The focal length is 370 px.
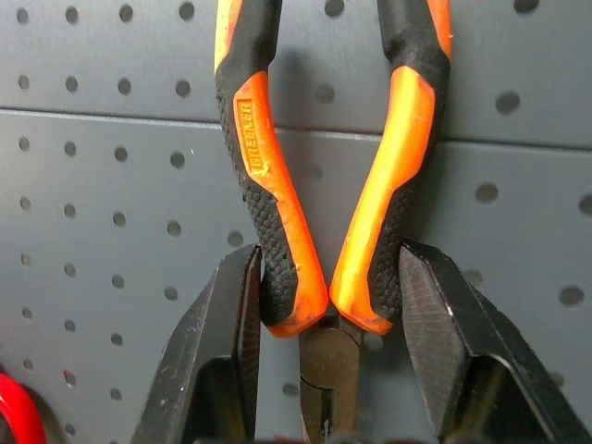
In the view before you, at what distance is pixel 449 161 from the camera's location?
0.09 meters

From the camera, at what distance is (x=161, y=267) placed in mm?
128

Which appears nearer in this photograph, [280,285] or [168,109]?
[280,285]

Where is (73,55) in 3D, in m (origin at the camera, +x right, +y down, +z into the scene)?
(-0.078, -0.060, 0.130)

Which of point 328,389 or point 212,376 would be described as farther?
point 328,389

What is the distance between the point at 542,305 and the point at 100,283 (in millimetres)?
146

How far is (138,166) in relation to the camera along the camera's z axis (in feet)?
0.41

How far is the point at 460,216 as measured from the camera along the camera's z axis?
9.6 cm

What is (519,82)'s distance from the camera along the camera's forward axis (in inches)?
3.50

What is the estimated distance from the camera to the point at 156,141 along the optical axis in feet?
0.40

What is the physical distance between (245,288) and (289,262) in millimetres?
13

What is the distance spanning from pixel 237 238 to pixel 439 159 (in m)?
0.06

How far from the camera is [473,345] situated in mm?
62

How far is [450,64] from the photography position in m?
0.09

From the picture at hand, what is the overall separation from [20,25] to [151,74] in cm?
5.9

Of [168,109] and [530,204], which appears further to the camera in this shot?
[168,109]

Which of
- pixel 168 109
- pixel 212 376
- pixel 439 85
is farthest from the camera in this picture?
pixel 168 109

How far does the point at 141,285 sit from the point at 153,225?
0.02 meters

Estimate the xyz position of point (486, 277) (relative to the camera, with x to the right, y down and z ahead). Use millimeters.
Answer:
(52, 14, 97)

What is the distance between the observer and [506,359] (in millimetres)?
60

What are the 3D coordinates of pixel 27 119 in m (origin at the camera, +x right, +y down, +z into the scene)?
(-0.100, -0.039, 0.137)

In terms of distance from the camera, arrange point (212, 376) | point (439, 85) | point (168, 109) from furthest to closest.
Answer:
1. point (168, 109)
2. point (439, 85)
3. point (212, 376)
